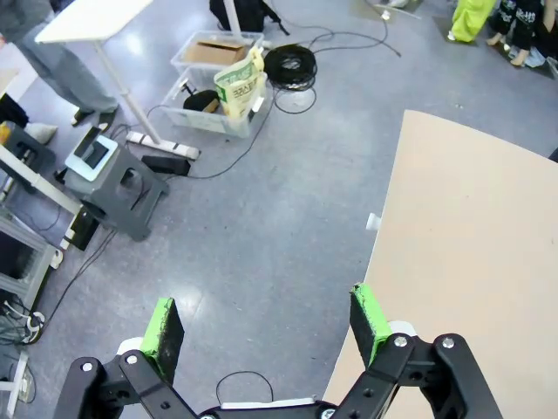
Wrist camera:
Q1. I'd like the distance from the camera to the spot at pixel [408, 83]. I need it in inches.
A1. Its depth is about 67.9 inches.

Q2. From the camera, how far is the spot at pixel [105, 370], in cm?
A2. 8.6 centimetres, roughly.

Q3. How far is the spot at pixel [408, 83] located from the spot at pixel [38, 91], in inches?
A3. roughly 140.1 inches

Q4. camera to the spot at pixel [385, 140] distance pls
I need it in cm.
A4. 157.5 centimetres.

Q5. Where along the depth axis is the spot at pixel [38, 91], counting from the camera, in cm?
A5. Roughly 255.8 centimetres from the viewpoint.

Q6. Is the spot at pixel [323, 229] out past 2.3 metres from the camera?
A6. No.

